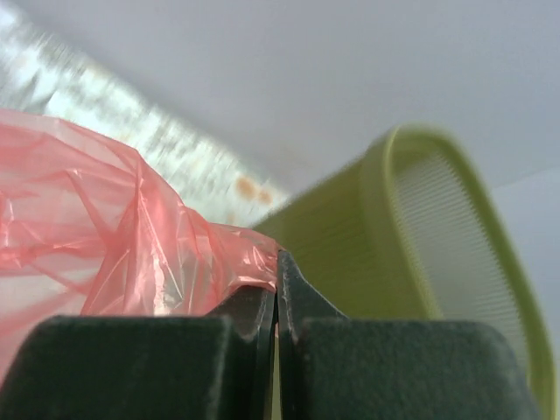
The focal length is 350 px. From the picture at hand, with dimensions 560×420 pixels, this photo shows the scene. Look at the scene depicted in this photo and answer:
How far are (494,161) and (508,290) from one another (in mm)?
247

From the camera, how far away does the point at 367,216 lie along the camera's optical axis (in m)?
0.21

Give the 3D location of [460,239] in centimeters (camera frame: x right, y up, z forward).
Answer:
(20.6, -2.9, 38.9)

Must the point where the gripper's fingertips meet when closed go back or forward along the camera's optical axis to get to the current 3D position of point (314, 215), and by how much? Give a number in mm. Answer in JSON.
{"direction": "forward", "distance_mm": 104}

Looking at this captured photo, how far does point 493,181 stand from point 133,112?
55.7 cm

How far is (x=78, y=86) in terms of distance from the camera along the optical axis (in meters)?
0.41

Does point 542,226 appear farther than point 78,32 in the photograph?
Yes

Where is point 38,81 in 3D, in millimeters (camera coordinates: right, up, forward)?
(-266, 146, 375)

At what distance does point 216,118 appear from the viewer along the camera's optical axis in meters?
0.52

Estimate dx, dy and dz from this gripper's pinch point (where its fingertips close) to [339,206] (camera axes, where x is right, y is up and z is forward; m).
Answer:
(0.041, 0.024, 0.084)

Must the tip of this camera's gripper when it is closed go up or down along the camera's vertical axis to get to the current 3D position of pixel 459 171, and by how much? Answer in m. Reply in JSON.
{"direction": "up", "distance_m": 0.065}

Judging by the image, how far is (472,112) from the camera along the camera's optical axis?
0.46 metres

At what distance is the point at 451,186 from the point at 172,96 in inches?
15.17

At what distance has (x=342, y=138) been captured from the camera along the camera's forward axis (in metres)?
0.53

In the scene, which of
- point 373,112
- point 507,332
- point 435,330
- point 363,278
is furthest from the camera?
point 373,112

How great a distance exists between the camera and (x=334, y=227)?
0.762 ft

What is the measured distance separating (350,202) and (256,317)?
0.516ft

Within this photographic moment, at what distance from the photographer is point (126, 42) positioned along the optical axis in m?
0.43

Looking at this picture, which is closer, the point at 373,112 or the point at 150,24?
the point at 150,24

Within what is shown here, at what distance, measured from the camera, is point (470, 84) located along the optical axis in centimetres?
43.3

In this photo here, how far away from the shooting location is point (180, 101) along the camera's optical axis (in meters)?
0.49

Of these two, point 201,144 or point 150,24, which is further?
point 201,144

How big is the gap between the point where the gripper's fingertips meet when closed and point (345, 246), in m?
0.09

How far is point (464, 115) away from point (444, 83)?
6.4 centimetres

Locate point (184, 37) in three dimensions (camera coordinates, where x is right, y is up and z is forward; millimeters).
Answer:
(-119, 218, 421)

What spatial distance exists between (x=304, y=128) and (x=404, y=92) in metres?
0.15

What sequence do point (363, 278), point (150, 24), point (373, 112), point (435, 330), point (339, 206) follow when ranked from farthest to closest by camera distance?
point (373, 112) > point (150, 24) > point (339, 206) > point (363, 278) > point (435, 330)
